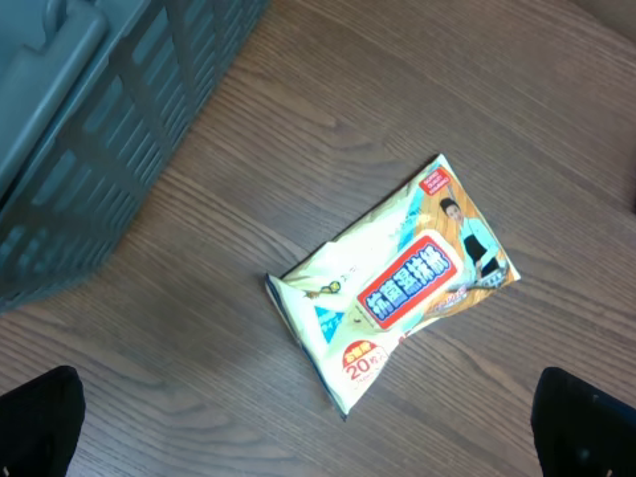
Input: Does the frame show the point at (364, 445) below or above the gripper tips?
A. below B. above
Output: A
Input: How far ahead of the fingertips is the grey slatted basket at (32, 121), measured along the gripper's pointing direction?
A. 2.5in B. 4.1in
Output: A
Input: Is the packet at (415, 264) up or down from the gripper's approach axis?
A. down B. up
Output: A
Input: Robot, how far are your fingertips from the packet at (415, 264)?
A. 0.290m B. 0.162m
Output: A
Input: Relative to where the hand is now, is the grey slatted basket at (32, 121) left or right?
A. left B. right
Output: A
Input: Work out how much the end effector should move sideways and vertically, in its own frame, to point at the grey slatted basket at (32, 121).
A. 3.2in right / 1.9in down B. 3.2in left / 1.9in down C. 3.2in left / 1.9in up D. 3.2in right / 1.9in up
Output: C
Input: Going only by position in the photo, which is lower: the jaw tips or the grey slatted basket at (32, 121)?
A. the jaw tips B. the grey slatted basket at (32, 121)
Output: A
